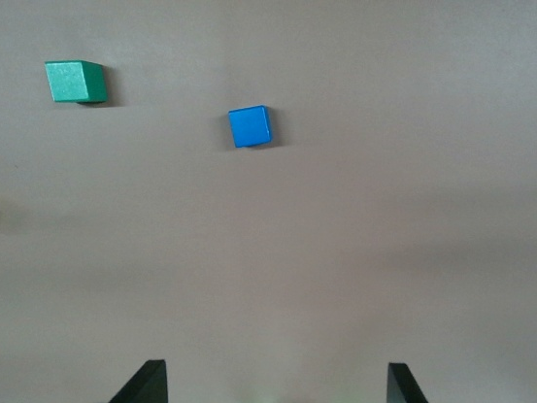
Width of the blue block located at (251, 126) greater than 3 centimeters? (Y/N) Y
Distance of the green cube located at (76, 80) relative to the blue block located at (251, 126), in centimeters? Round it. ~23 centimeters
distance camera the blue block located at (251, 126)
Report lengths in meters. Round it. 0.52 meters from the camera.
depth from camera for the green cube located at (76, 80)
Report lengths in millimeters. Estimated at 488 millimeters.
